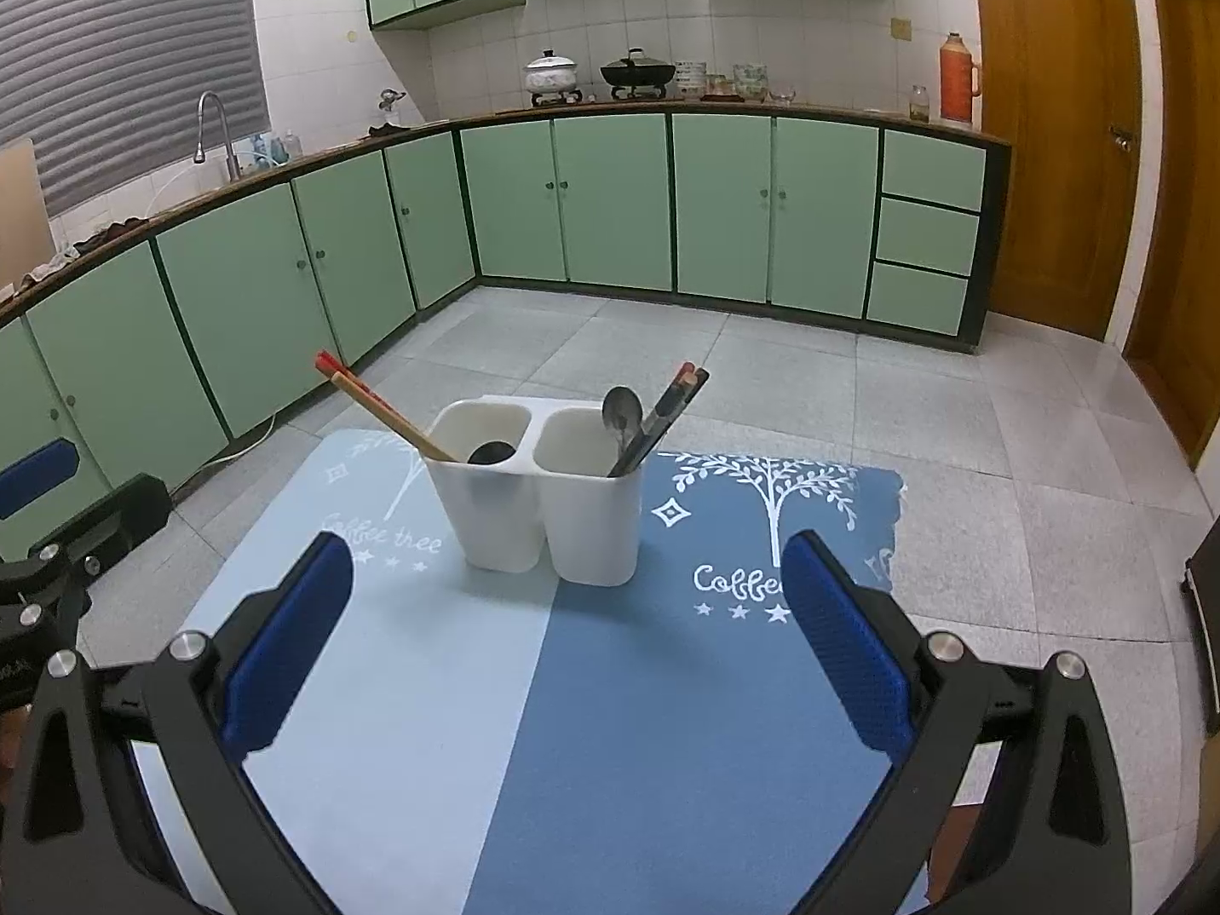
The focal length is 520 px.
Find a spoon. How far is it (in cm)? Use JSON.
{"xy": [619, 402], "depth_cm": 35.3}
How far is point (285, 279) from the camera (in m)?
1.453
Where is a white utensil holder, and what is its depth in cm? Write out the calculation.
Location: (558, 495)
Edge pixels: (432, 480), (640, 498)
Size in pixels = sqrt((640 - 432)^2 + (498 - 480)^2) = 209 px
Actual size ≈ 14.2 cm
Distance from the camera = focal length * actual size / size in pixels = 520 * 14.2 / 209 = 35.3 cm
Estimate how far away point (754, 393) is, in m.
1.456
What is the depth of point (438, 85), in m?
2.494
